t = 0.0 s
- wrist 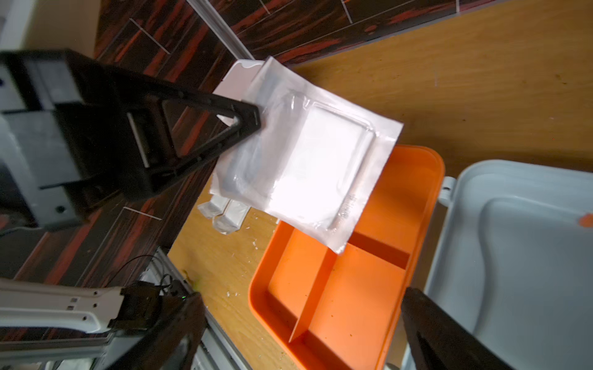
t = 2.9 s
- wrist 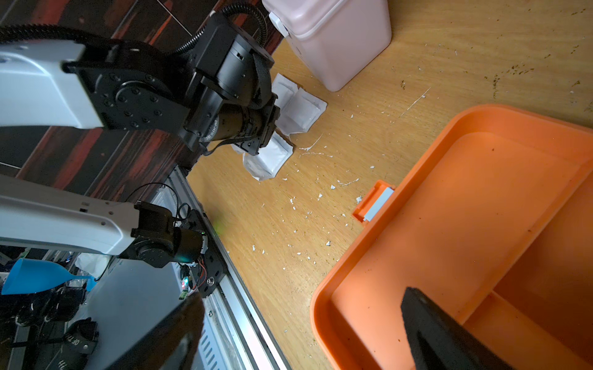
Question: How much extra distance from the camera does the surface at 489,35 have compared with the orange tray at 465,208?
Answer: 14.1 cm

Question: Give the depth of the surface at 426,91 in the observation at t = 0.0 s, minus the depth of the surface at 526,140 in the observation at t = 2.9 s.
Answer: 22.2 cm

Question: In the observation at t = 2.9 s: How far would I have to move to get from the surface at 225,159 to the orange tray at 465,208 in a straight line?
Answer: 50.0 cm

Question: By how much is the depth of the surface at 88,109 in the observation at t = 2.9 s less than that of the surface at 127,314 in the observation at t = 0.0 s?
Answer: 21.1 cm

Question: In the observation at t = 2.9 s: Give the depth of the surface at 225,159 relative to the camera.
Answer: 53.6 cm

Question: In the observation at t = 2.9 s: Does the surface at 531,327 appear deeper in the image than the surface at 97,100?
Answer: no

